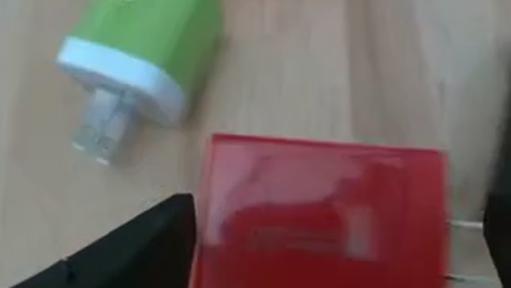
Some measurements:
[request] Which side of the flat red block at (321, 244) is the inner side, facing the green plug cube at (141, 32), in the image, right or left?
[reply] left
[request] Printed on a clear overhead transparency and flipped over, which side of the green plug cube at (141, 32) would the flat red block at (321, 244) show up on, left or right?
[reply] left
